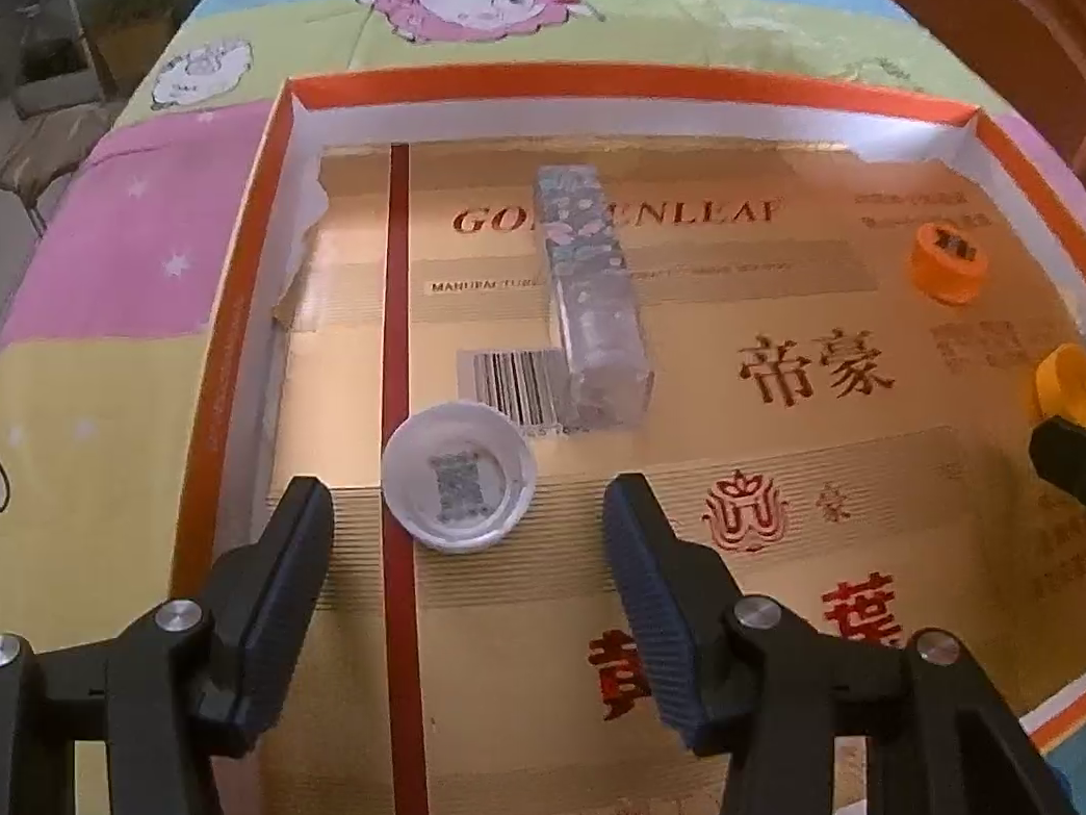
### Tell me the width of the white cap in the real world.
0.030 m

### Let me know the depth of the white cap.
0.130 m

